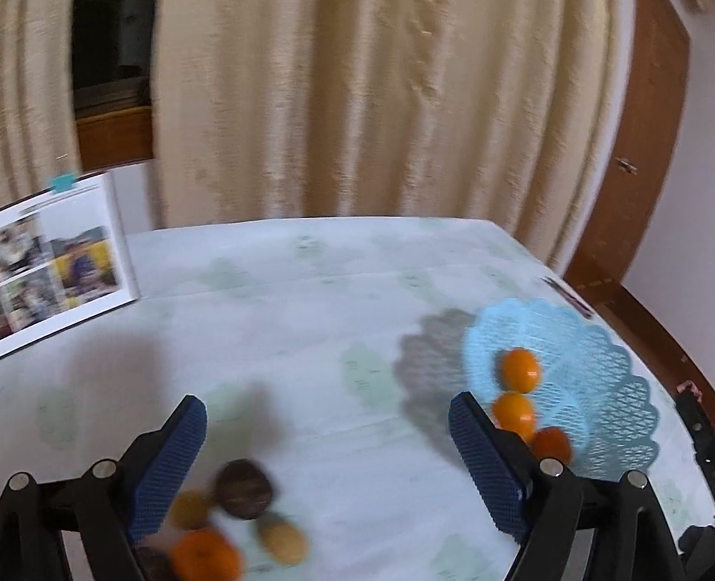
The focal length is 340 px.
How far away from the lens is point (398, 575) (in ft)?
0.50

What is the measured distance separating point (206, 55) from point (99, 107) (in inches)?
10.71

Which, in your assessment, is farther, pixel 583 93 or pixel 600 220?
pixel 600 220

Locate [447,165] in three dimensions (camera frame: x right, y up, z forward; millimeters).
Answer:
(233, 316, 804)

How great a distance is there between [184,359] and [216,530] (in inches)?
5.97

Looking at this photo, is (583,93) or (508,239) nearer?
(508,239)

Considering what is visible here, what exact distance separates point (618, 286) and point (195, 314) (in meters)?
2.70

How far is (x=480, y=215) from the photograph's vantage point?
873 mm

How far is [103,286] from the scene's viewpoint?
0.28 m

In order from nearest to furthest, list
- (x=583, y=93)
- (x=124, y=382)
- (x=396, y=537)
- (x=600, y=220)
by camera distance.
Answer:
(x=396, y=537)
(x=124, y=382)
(x=583, y=93)
(x=600, y=220)

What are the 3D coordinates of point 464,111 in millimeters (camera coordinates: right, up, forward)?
(266, 434, 718)

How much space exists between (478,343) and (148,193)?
66.8cm

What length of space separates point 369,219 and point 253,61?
13.07 inches

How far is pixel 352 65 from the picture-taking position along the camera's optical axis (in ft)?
1.58

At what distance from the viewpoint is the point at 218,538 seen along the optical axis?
0.451ft

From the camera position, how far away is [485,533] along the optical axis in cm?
17.9

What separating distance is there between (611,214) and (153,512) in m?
1.96

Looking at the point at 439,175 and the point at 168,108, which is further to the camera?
the point at 439,175

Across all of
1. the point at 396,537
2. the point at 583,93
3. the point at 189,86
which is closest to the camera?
the point at 396,537

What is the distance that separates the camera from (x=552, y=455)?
0.20 meters

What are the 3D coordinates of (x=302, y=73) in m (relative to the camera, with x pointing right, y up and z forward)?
(-0.097, 0.423, 0.557)

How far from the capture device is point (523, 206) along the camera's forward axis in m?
0.92

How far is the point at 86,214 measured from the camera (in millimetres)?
248
